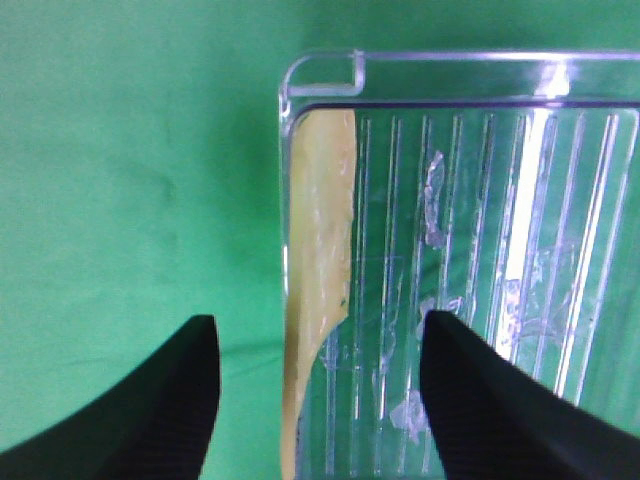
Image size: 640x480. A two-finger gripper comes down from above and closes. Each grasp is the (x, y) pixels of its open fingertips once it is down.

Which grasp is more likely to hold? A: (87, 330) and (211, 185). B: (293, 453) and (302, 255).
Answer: B

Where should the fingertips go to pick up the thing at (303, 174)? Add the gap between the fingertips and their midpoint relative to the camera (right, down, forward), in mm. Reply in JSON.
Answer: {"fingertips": [[218, 325], [374, 314]], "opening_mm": 50, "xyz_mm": [-7, 32, 157]}

